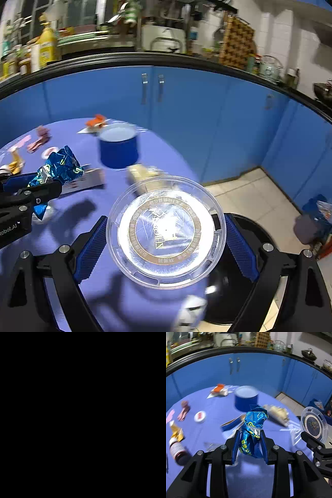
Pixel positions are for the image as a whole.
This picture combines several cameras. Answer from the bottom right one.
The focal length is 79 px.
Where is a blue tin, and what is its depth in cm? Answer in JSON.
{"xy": [245, 398], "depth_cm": 20.5}
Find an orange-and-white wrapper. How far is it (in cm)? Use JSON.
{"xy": [218, 391], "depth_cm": 26.3}
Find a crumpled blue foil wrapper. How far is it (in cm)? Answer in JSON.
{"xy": [253, 431], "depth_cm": 10.0}
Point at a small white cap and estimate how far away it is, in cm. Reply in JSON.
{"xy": [199, 416], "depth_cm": 19.6}
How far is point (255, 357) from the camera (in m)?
0.50
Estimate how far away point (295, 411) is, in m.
1.13
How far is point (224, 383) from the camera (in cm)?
46.6
